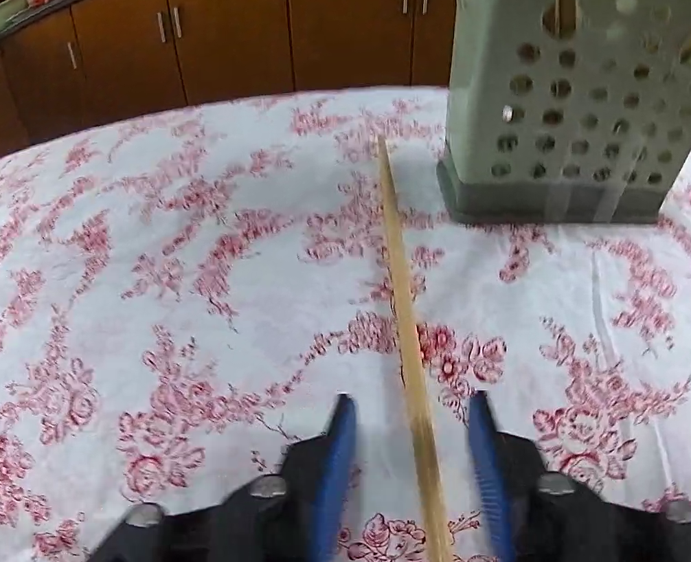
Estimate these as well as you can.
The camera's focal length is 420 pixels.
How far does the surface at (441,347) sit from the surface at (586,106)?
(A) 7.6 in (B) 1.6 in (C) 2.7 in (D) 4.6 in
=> (D)
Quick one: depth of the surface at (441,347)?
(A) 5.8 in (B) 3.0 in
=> (A)
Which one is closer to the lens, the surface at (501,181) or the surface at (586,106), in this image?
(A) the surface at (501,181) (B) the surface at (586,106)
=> (B)
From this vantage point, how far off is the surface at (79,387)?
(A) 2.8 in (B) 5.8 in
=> (B)
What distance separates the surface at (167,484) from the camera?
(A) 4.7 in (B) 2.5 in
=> (A)
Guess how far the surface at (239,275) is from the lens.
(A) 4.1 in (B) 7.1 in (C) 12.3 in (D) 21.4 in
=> (B)
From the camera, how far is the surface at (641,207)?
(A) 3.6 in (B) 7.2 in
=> (B)
